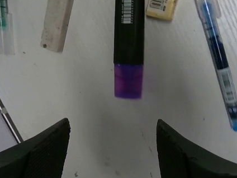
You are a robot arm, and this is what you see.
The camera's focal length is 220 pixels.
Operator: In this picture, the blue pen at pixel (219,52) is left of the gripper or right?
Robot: Right.
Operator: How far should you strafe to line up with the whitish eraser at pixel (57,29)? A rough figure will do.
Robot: Left by 2 in.
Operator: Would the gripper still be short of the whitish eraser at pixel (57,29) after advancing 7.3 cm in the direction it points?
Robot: Yes.
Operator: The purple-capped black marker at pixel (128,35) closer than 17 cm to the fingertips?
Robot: Yes.
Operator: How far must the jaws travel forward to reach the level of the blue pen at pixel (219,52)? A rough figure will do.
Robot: ~2 in.
